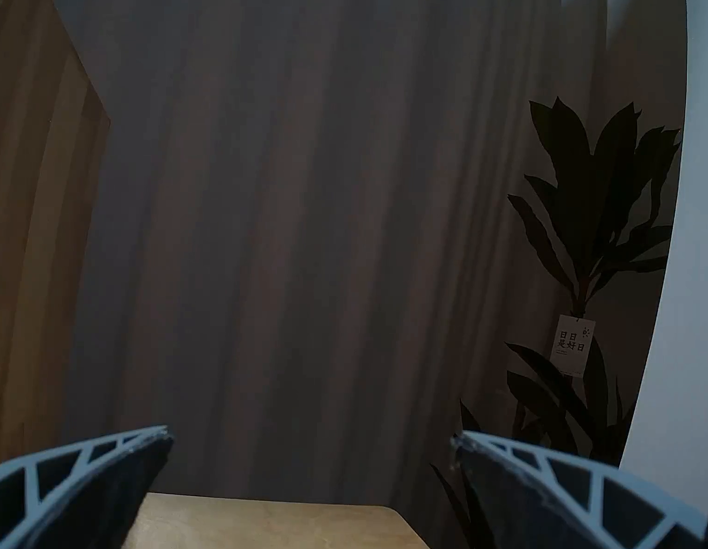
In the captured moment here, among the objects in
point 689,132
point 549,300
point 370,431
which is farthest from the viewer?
point 549,300

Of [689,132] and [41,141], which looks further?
[689,132]

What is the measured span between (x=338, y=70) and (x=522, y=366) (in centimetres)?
100.9

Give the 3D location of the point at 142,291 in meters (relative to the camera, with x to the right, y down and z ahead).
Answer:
(-0.495, 0.034, 1.012)

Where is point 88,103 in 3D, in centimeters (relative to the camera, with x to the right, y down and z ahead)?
(-24.6, -16.4, 39.4)

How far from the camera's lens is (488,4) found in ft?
4.39

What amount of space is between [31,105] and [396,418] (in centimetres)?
115.4

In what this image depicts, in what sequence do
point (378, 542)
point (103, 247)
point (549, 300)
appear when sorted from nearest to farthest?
point (378, 542)
point (103, 247)
point (549, 300)

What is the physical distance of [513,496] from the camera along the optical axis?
0.08 meters

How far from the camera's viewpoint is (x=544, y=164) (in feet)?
4.75

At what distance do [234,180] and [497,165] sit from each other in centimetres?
77.6

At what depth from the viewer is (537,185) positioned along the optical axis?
1.33 metres

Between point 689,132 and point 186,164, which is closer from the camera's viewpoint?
point 689,132

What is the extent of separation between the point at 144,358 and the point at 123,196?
1.269 ft

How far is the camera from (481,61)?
1342 millimetres

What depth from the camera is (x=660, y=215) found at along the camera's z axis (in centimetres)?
122.3

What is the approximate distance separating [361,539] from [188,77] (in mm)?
1043

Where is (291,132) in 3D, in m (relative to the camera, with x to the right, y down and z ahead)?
(-0.153, -0.357, 1.129)

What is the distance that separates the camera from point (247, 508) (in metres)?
0.50

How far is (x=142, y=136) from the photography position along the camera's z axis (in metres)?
1.01

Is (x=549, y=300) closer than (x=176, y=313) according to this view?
No

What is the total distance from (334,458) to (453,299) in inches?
22.00

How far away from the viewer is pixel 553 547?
0.232ft
